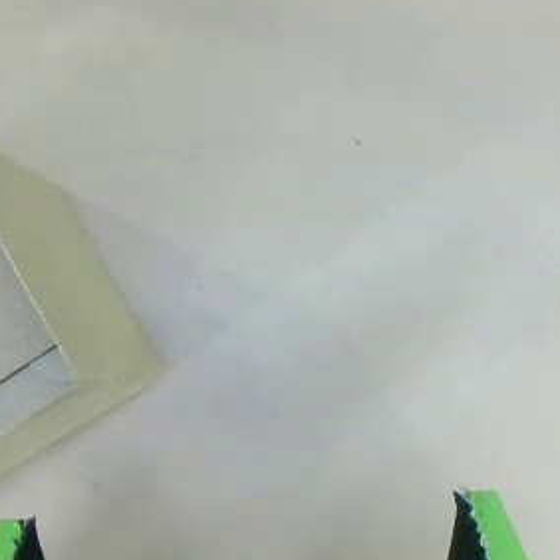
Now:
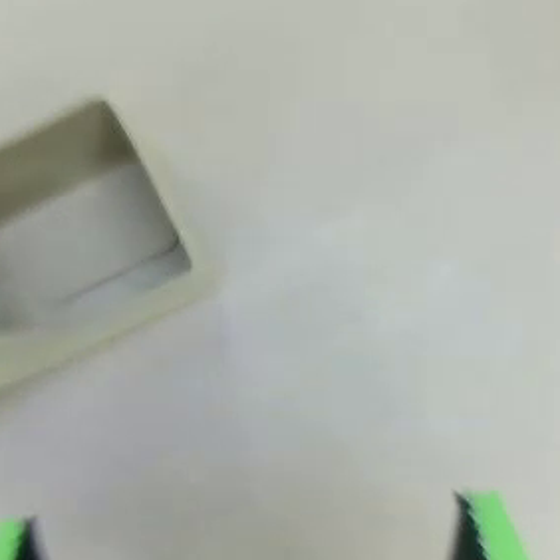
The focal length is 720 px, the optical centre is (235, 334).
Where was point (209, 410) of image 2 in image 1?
[167, 553]
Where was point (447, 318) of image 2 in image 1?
[506, 384]
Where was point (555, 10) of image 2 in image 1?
out of view
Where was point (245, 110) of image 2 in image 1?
[173, 109]
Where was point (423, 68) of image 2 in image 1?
[426, 16]
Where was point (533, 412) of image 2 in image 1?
out of view
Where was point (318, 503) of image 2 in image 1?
out of view
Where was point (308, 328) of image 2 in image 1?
[300, 423]
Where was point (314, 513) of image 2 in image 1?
out of view
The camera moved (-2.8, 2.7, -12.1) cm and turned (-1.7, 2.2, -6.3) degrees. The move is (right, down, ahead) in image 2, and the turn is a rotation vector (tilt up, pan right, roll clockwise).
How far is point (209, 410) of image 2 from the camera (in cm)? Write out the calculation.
Match in image 1: (167, 553)
Lens distortion: too large to triangulate
Estimated depth ≈ 36.5 cm
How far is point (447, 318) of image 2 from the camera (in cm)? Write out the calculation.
Match in image 1: (506, 384)
Lens distortion: too large to triangulate
Estimated depth ≈ 35.7 cm
